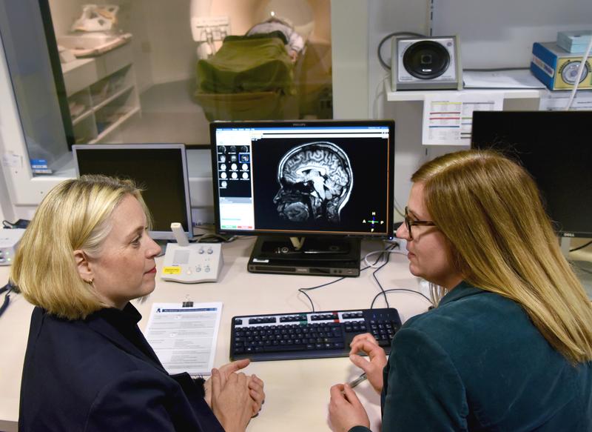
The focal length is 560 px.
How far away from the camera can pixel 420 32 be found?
6.14 ft

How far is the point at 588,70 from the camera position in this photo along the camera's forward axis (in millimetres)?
1654

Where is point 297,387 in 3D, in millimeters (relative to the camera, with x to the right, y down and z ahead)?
(3, 414, 1358)

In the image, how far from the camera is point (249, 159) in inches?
72.1

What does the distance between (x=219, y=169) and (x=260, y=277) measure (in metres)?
0.38

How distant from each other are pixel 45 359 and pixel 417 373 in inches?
26.8

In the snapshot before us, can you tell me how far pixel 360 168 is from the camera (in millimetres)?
1771

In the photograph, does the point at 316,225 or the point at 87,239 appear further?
the point at 316,225

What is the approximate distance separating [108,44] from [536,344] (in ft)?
6.47

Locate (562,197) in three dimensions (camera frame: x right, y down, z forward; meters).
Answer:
(0.75, -0.05, 1.60)

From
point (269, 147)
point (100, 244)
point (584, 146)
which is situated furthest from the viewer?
point (269, 147)

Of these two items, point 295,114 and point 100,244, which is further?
point 295,114

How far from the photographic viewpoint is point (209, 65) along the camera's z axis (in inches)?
87.3

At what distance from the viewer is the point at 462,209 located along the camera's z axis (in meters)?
1.04

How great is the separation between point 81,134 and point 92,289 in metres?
1.45

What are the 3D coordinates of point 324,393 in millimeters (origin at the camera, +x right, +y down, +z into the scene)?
(67, 419, 1333)

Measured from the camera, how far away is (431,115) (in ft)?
5.88

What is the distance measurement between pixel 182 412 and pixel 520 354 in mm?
646

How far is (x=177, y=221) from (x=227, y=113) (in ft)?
1.77

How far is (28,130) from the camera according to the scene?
87.8 inches

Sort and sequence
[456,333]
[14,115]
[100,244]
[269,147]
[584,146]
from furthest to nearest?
[14,115]
[269,147]
[584,146]
[100,244]
[456,333]

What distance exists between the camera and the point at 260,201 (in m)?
1.87

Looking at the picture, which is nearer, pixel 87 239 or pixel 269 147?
pixel 87 239
